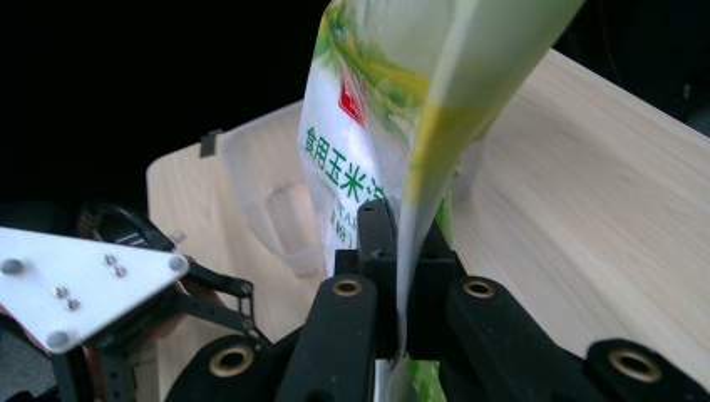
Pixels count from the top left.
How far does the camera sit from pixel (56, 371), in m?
Roughly 0.180 m from the viewpoint.

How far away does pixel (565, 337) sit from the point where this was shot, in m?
0.288 m, roughly.

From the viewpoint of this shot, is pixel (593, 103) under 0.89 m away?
yes

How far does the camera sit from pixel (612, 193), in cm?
Pixel (612, 193) sits about 36.4 cm away.

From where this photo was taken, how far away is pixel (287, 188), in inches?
About 16.9 in.

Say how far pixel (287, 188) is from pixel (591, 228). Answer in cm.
roughly 31.9 cm

